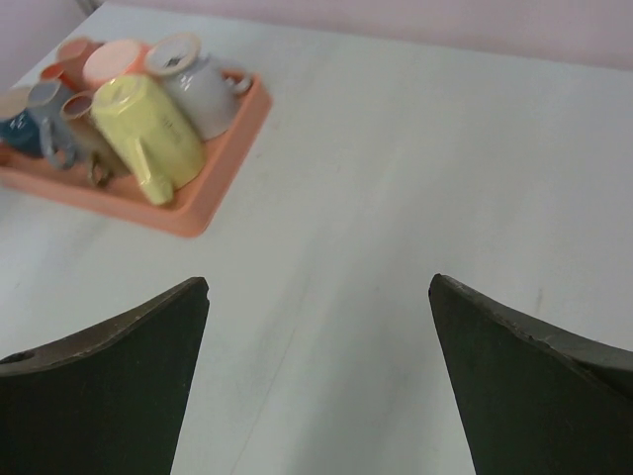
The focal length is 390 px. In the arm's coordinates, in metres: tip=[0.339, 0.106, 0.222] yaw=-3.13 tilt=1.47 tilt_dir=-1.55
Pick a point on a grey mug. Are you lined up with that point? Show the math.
Grey mug: at (198, 84)
Going straight down, the gripper lands at: (363, 393)
Gap right in the picture ~ -0.154 m
Gap up in the picture ~ 0.311 m
Picture right, in the arm's axes = (cos(yaw), sin(yaw)) = (cos(-3.13), sin(-3.13)) = (-1.000, -0.012)
Picture up, in the arm's axes = (-sin(yaw), cos(yaw)) = (0.012, -1.000)
Move = gap right * picture right + gap up * picture up = -0.154 * (-1.000, -0.012) + 0.311 * (0.012, -1.000) = (0.158, -0.309) m
Target = tip + move = (0.339, 0.106) + (0.158, -0.309) = (0.497, -0.203) m
Length of the move = sqrt(0.158**2 + (-0.309)**2) = 0.347 m
Lined up (within 0.02 m)? 0.347 >= 0.02, so no
